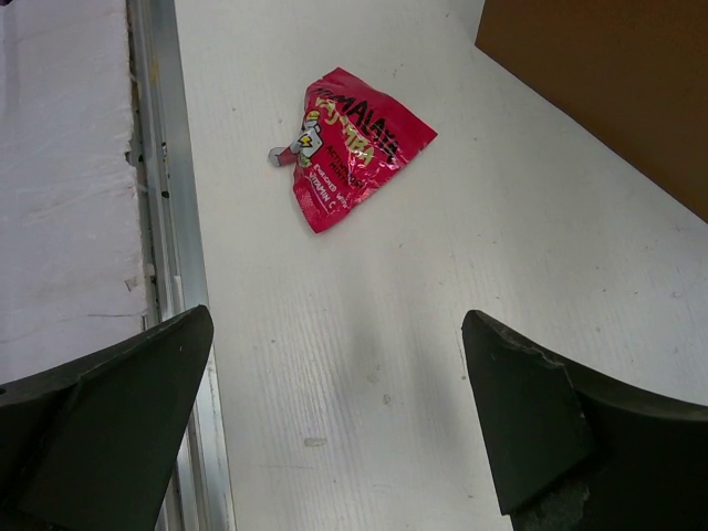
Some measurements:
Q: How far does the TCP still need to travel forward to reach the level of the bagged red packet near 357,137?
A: 6.4 inches
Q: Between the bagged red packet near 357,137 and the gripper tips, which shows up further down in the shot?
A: the gripper tips
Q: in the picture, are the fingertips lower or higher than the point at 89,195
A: lower
